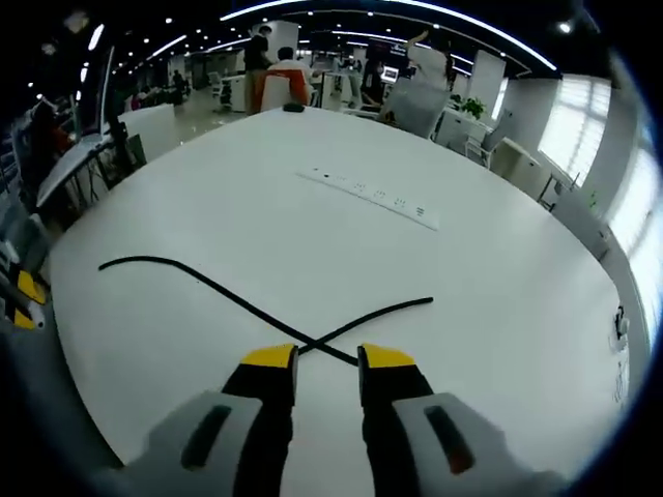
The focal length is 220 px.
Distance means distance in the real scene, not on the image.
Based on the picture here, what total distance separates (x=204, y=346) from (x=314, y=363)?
4.78 inches

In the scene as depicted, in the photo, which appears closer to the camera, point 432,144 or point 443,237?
point 443,237

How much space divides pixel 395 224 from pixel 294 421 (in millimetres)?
327

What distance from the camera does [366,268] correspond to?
29.3 centimetres

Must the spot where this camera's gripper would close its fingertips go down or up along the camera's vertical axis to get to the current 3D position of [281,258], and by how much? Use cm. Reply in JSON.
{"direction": "up", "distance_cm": 5.2}

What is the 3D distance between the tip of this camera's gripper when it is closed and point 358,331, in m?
0.11

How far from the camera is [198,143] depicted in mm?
544

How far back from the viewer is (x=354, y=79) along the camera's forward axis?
6.788 ft

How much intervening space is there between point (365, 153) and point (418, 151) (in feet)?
0.78

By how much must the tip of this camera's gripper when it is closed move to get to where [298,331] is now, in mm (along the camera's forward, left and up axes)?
(98, 40, -26)

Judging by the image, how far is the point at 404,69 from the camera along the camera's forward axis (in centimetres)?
212.4

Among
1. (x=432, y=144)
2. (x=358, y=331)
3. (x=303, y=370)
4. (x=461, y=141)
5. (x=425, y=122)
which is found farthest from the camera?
(x=461, y=141)

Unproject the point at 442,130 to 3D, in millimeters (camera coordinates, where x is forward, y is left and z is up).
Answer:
(2220, -1411, 1528)

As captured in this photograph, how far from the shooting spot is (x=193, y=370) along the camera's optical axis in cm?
17.2

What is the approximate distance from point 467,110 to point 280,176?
324.4cm

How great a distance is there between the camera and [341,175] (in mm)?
454

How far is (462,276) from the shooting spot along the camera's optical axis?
0.995 ft

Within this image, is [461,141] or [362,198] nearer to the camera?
[362,198]

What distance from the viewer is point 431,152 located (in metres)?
0.68

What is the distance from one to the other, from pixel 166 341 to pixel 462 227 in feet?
1.74

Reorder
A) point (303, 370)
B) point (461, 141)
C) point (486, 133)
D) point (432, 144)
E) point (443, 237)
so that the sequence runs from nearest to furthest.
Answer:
1. point (303, 370)
2. point (443, 237)
3. point (432, 144)
4. point (486, 133)
5. point (461, 141)

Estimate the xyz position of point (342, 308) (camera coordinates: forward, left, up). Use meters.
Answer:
(0.250, -0.012, -0.067)

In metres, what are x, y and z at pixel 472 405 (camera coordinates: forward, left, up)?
(0.171, -0.168, -0.185)

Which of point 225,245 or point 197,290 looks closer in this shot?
point 197,290

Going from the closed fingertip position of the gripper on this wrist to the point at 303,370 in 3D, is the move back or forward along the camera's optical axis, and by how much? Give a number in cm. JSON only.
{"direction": "forward", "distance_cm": 7.1}

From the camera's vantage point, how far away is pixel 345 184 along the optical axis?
0.43 meters

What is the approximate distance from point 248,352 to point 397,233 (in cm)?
28.1
